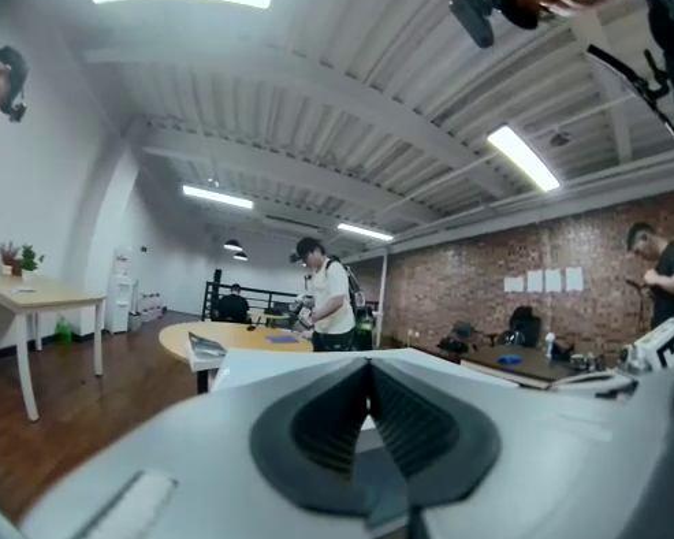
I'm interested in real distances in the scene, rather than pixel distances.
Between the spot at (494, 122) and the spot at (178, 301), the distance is 6.1 metres.
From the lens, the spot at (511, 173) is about 1.9 metres away.
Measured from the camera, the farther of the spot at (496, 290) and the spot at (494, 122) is the spot at (496, 290).
